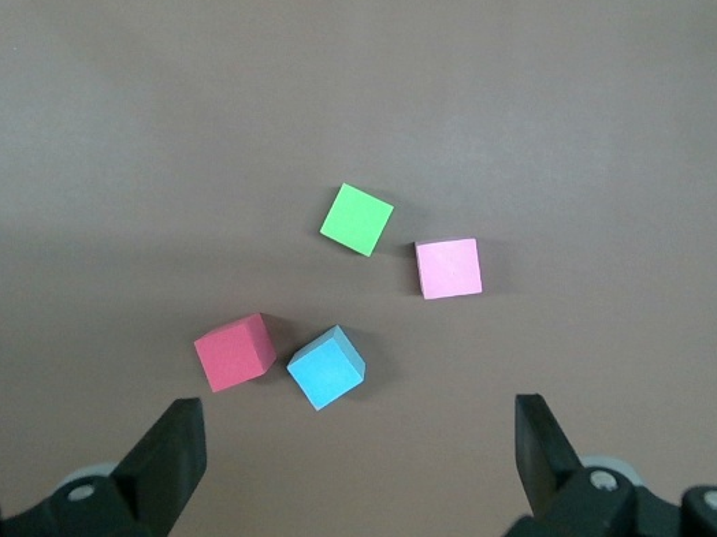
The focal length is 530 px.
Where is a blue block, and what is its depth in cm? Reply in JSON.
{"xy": [327, 366], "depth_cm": 56.4}
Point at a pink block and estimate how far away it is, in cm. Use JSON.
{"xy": [236, 351], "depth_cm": 56.6}
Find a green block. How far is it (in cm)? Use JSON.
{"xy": [357, 216], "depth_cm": 56.4}
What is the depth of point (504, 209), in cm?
62.2
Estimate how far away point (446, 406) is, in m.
0.626
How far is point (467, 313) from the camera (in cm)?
62.4
